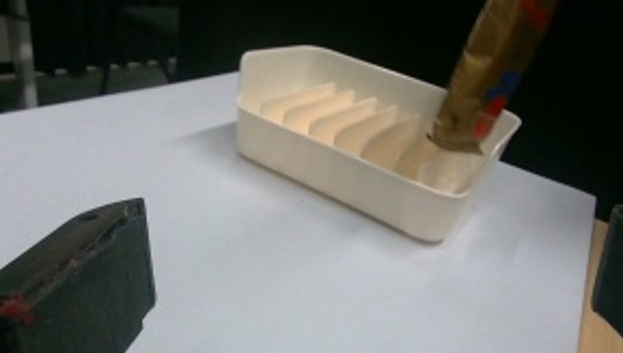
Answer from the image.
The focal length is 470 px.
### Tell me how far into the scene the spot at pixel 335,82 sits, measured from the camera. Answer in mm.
510 mm.

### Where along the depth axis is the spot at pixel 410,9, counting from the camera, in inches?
The depth is 38.2 in.

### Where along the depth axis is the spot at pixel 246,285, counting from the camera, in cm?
That's 29.0 cm.

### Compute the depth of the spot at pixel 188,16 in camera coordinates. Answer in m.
Roughly 1.515 m from the viewpoint.

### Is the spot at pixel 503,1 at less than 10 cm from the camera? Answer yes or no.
no

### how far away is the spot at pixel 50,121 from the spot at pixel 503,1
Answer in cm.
Around 39.6 cm, point to point.

